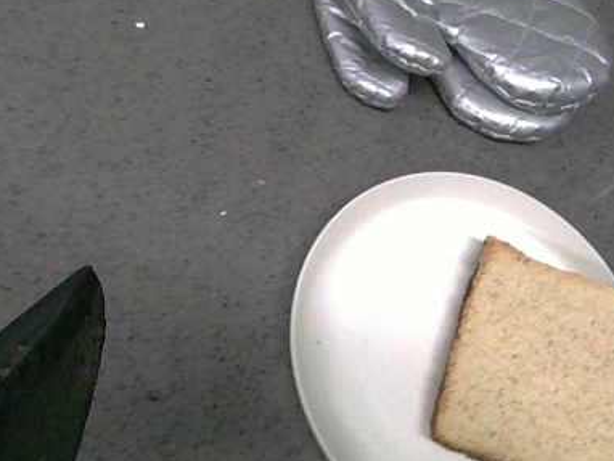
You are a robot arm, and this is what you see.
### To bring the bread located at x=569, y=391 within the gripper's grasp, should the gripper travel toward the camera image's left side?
No.

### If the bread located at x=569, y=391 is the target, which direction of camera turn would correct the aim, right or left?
Right.

